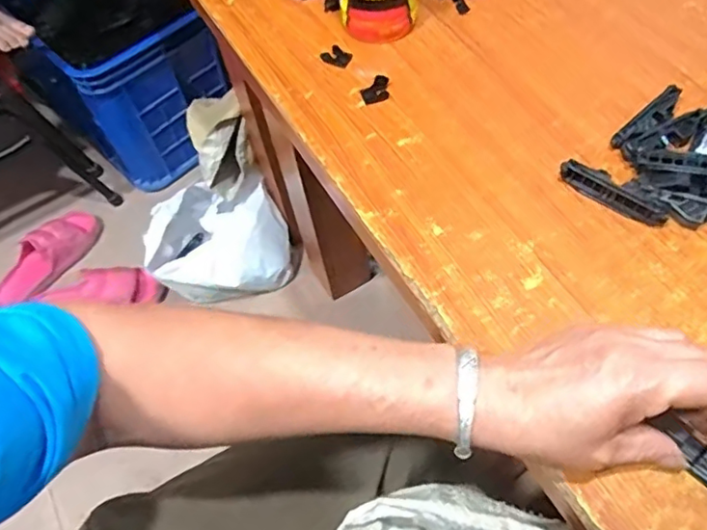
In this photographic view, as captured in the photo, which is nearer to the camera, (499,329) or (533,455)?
(533,455)

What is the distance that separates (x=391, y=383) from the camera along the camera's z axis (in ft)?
1.03

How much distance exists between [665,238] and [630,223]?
1.02 inches

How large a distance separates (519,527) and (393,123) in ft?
1.05

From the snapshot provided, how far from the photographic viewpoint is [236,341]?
0.32 metres

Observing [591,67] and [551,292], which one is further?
[591,67]

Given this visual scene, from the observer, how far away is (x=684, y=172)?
42.1cm

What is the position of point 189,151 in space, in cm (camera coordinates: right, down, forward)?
(-33.7, -23.4, 124.2)

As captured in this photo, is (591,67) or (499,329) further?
(591,67)

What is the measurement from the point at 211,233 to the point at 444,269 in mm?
704

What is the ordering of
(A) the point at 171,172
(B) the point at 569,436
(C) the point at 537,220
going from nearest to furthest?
(B) the point at 569,436, (C) the point at 537,220, (A) the point at 171,172

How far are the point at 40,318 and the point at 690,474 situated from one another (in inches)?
13.93

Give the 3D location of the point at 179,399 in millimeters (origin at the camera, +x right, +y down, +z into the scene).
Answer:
(-87, 68, 304)

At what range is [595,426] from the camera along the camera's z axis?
11.40 inches

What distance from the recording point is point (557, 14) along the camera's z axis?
1.825 feet

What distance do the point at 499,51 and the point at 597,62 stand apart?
88 millimetres

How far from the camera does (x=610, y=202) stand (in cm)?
42.7

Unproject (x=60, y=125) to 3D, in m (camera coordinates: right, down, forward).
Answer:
(-0.651, -0.310, 1.356)

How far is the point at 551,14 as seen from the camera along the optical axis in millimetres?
556

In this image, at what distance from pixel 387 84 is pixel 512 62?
0.12m

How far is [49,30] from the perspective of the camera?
1.18 meters

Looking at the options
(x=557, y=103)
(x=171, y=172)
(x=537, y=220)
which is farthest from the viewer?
(x=171, y=172)

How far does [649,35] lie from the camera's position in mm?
528
